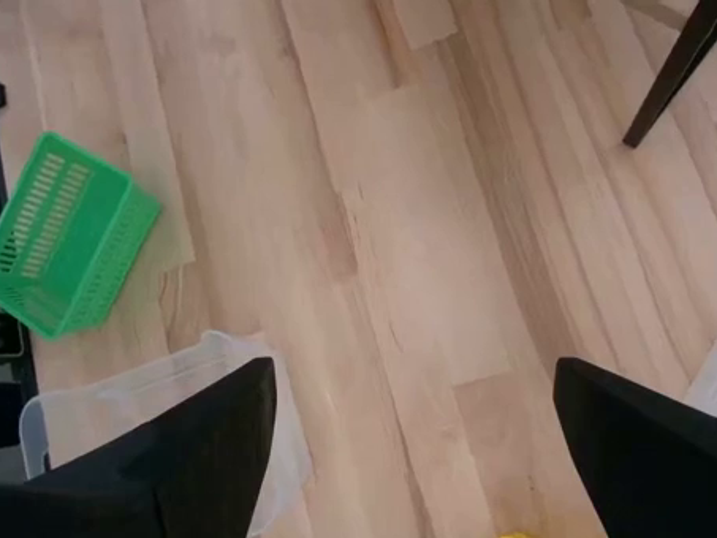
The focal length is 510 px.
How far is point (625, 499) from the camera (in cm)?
8.2
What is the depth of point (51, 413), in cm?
47.8
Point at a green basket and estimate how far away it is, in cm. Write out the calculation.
Position in the image: (78, 219)
Opposite edges: (4, 212), (126, 273)
Size in pixels = √((126 − 4)² + (273 − 212)²) = 136 px
Real size ≈ 12.1 cm
Distance = focal length × real size / size in pixels = 510 × 12.1 / 136 = 45.4 cm
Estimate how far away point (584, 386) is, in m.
0.094
